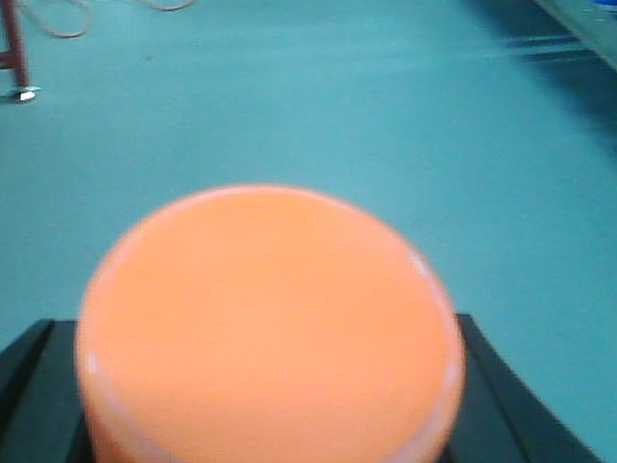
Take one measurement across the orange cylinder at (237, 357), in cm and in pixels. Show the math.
Real size ≈ 4.9 cm
Edge pixels: (75, 357), (464, 357)
Apparent size = 464 - 75 = 389 px
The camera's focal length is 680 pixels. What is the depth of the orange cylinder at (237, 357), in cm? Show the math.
Distance from the camera = focal length × real size / apparent size = 680 × 4.9 / 389 = 8.6 cm
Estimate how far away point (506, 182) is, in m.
1.830
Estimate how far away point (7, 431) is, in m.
0.096
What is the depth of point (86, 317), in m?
0.091
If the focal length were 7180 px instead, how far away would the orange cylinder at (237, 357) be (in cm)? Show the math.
Distance from the camera = focal length × real size / apparent size = 7180 × 4.9 / 389 = 90.4 cm
